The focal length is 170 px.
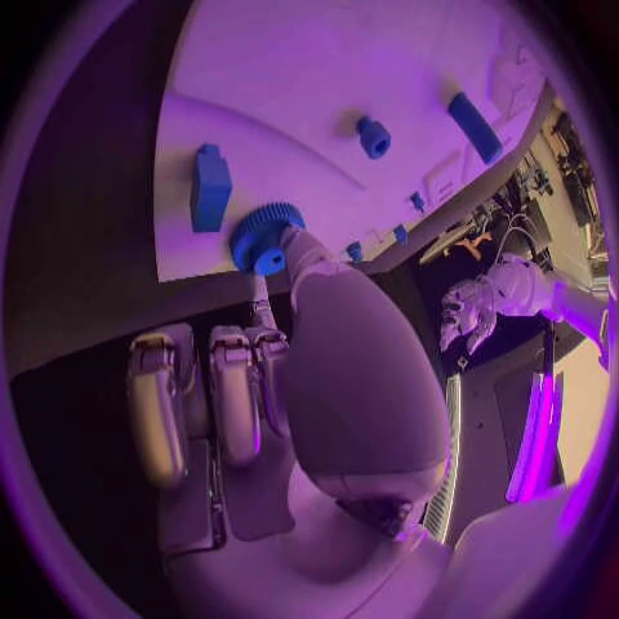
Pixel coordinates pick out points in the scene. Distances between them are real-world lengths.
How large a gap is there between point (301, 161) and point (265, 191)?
0.086 ft

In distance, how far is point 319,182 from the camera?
4.21 inches

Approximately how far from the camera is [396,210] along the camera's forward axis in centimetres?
19.9

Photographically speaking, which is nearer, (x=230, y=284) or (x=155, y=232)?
(x=155, y=232)

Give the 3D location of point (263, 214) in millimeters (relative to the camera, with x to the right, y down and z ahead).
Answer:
(-28, -52, 110)

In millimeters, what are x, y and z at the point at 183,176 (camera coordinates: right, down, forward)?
(-57, -51, 61)

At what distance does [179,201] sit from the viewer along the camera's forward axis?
0.07 metres

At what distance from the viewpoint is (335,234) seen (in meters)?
0.19

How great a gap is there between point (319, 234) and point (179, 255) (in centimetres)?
12.8

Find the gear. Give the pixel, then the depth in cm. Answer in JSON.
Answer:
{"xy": [265, 235], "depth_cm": 12.3}

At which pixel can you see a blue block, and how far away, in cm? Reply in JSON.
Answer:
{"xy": [212, 187], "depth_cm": 5.2}

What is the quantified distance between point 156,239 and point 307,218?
0.371 feet

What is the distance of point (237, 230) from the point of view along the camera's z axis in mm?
114

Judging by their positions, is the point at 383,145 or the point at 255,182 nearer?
the point at 383,145

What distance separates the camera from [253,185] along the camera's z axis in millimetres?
87

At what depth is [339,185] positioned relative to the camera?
11.6cm

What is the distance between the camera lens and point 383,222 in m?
0.22

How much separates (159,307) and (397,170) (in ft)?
0.83

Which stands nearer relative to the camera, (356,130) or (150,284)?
(356,130)
